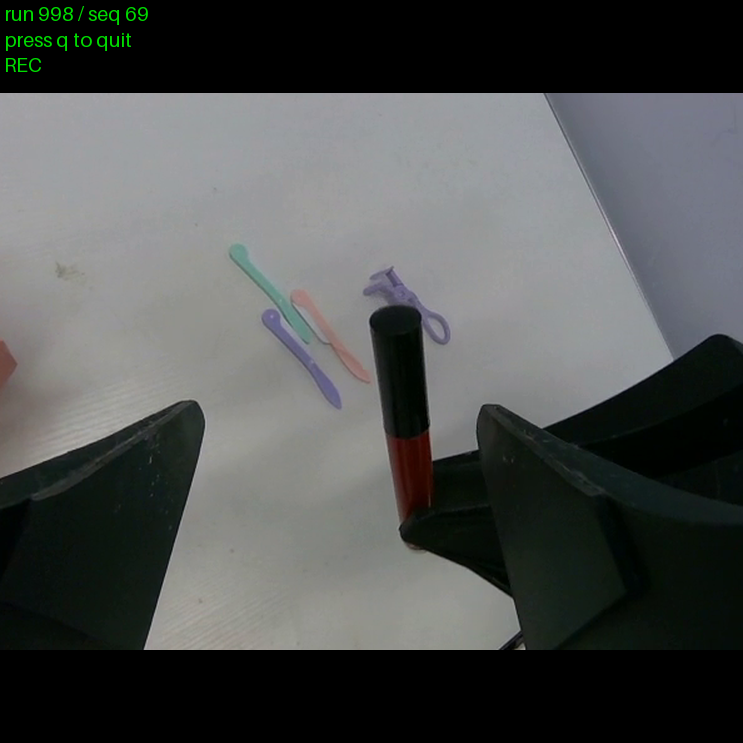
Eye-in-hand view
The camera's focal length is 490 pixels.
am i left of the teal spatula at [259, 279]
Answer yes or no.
no
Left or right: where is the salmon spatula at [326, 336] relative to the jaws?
left
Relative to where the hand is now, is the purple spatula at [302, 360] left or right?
left
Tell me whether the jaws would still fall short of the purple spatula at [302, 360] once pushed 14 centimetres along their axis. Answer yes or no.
yes
